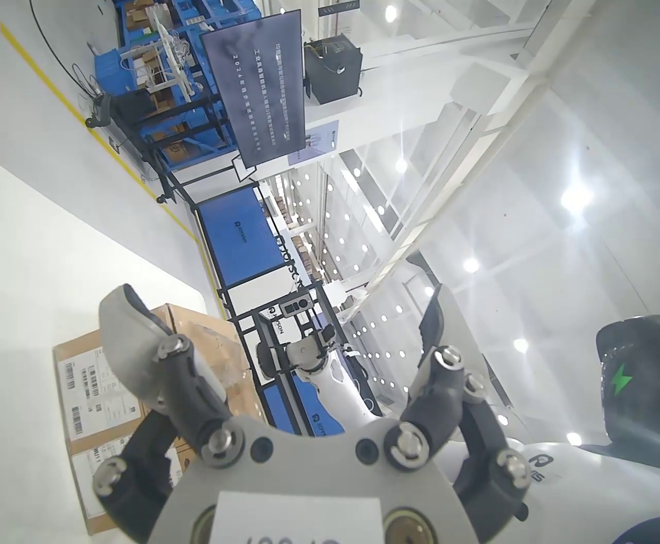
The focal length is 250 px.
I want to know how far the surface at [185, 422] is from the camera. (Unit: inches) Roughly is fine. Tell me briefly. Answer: The estimated depth of the surface at [185, 422] from the camera is 3 in.
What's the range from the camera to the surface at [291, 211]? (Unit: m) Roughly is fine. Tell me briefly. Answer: The surface at [291, 211] appears at a camera distance of 6.39 m.
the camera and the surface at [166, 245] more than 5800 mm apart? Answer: No
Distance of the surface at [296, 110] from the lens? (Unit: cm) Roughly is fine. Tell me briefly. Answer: In this image, the depth of the surface at [296, 110] is roughly 259 cm.
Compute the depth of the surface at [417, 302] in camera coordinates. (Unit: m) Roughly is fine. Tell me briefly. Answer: The distance between the lens and the surface at [417, 302] is 6.01 m.
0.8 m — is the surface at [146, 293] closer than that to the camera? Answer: Yes
